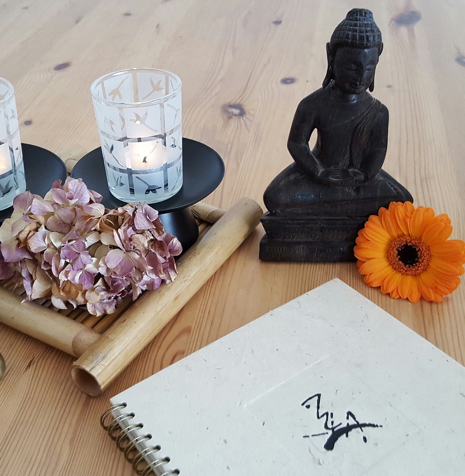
the black candle plate @ <175, 206> broader than 0.18 m
A: No
B: Yes
A
I'm wondering whether the glass votive holder @ <140, 132> is less wide than 0.12 m.
A: Yes
B: No
A
To pick up the bamboo pole @ <163, 301>, how wide is it across?
A: 0.04 m
B: 0.02 m
B
open gripper how much for the dark buddha statue?
A: 0.24 m
B: 0.14 m
C: 0.40 m
D: 0.09 m
D
What's larger, the dark buddha statue or the buddha statue base @ <320, 217>?
A: the dark buddha statue
B: the buddha statue base
A
